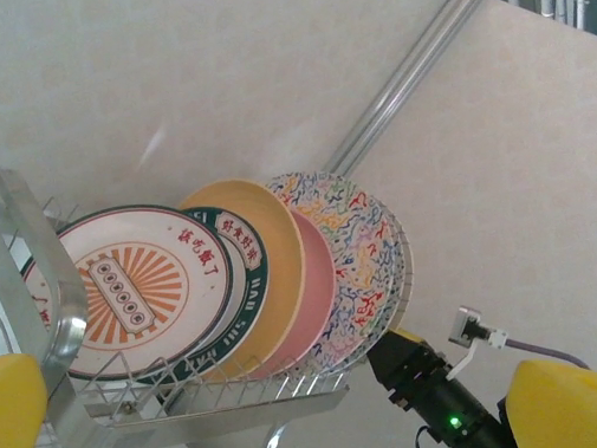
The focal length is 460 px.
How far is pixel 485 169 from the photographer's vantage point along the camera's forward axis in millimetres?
726

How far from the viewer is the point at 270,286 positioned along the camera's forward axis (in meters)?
0.415

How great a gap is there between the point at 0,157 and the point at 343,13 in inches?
17.82

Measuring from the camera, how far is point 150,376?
0.342 meters

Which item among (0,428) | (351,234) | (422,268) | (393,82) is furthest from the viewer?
(393,82)

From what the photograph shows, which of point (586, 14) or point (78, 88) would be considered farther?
point (586, 14)

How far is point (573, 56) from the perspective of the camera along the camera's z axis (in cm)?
68.8

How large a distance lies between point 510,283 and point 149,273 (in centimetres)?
51.7

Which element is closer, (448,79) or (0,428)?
(0,428)

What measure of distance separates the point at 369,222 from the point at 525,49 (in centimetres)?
42.6

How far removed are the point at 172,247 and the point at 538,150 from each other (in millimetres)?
553

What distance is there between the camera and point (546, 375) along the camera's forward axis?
0.279 ft

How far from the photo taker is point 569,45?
693mm

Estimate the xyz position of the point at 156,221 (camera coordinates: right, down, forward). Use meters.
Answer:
(-0.134, -0.002, 0.431)

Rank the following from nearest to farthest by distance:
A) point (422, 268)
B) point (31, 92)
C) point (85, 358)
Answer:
point (85, 358) < point (31, 92) < point (422, 268)

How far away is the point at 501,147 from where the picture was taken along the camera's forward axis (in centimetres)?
71.9

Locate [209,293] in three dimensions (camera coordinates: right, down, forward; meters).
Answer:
(-0.075, 0.059, 0.384)

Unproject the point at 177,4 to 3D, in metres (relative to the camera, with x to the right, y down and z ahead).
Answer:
(-0.120, -0.219, 0.459)

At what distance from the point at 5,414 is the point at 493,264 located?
70.2 cm

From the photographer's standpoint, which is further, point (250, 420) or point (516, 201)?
point (516, 201)

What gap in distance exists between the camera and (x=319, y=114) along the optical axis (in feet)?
2.388

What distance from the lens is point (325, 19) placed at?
1.998 ft

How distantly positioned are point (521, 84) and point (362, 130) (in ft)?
0.820
